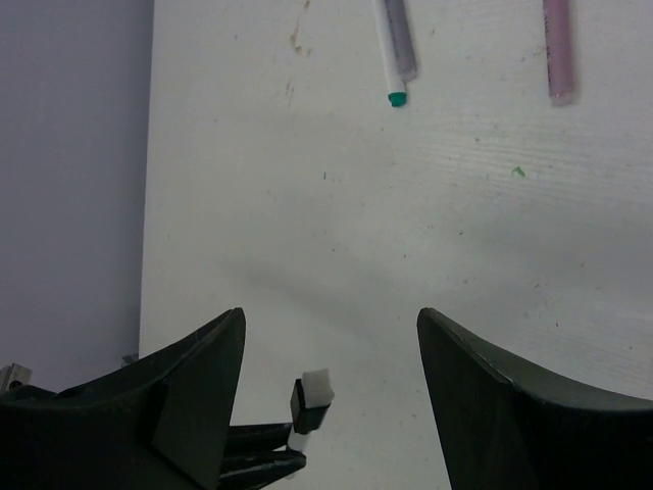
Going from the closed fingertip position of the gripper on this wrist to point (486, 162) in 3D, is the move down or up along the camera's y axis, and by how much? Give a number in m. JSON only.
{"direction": "up", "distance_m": 0.074}

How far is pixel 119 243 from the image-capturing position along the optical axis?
0.620 meters

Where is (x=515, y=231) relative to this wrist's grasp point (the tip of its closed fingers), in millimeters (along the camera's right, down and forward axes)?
(111, -30, 93)

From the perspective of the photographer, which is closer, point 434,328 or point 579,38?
point 434,328

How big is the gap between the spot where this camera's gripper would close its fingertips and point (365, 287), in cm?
17.6

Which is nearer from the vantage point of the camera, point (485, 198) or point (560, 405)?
point (560, 405)

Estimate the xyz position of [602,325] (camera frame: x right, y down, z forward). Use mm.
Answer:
(145, 40, 215)

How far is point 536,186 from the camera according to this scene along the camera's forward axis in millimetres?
233

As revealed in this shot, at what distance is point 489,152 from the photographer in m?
0.250

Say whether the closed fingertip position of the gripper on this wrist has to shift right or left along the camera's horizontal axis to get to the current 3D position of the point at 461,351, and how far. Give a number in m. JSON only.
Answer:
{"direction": "right", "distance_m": 0.033}

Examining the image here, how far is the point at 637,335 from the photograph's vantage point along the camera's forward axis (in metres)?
0.205

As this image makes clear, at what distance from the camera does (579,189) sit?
218mm

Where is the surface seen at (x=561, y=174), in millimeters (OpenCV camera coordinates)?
(127, -43, 223)

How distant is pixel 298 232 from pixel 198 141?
0.204 meters

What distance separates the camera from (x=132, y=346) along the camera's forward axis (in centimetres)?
67.6

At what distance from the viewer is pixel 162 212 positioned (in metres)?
0.553

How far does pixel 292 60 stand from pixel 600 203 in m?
0.277

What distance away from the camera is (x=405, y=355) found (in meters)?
0.302

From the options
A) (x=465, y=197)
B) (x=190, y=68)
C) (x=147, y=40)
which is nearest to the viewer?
(x=465, y=197)

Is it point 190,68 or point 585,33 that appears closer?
point 585,33

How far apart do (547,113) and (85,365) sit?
70.5 cm

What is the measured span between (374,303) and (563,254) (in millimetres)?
140

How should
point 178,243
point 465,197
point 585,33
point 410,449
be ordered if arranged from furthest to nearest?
point 178,243, point 410,449, point 465,197, point 585,33

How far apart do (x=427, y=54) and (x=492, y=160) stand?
0.293 feet

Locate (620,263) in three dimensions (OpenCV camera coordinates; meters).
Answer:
(0.150, 0.007, 0.208)

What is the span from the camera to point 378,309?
1.039 feet

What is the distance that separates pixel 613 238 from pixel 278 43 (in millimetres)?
320
